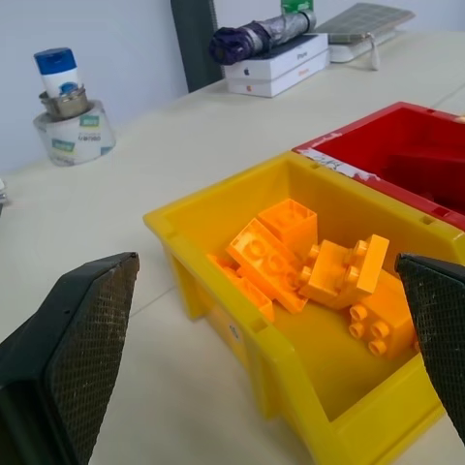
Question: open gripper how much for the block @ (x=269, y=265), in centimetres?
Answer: 3.3 cm

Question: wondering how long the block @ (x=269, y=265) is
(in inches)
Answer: 2.4 in

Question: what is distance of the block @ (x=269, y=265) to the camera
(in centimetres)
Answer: 24.9 cm

